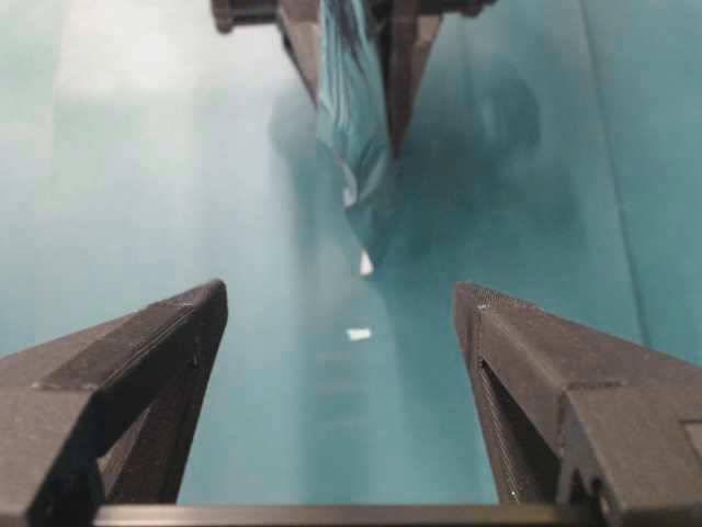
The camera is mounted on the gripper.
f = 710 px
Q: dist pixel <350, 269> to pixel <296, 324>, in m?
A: 0.044 m.
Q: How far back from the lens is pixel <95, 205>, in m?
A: 0.421 m.
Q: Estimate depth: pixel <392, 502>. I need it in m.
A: 0.369 m.
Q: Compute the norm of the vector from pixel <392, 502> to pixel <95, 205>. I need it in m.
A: 0.239 m.
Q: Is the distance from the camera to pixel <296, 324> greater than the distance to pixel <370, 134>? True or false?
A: True.
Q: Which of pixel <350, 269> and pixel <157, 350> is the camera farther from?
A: Pixel <350, 269>.
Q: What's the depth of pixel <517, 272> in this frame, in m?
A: 0.408 m.
